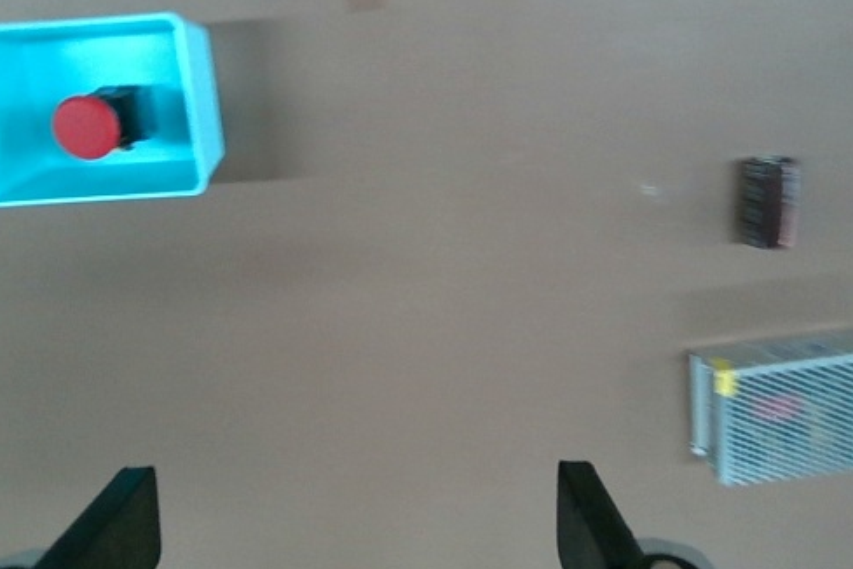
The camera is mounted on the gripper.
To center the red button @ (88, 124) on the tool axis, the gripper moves 7.0 inches left and 3.9 inches up.
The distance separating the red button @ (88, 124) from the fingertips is 12.5 inches.
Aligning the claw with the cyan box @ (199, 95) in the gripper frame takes 4.6 inches left and 4.7 inches up.
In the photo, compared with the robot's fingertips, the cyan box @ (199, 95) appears higher.
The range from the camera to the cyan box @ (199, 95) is 16.5 inches.
